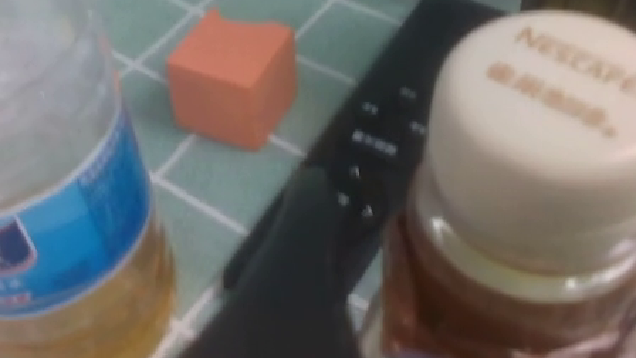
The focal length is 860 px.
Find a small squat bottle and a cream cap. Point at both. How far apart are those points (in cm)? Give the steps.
Small squat bottle: pixel (520, 243), depth ≈ 12.0 cm
Cream cap: pixel (558, 128), depth ≈ 11.3 cm
Gap across the image ≈ 1.7 cm
Depth gap = 12.0 - 11.3 = 0.7 cm
Distance = sqrt(gap across the image^2 + depth gap^2) = sqrt(1.7^2 + 0.7^2) = 1.8 cm
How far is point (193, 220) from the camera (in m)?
0.309
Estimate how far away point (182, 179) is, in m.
0.322
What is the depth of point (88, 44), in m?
0.193
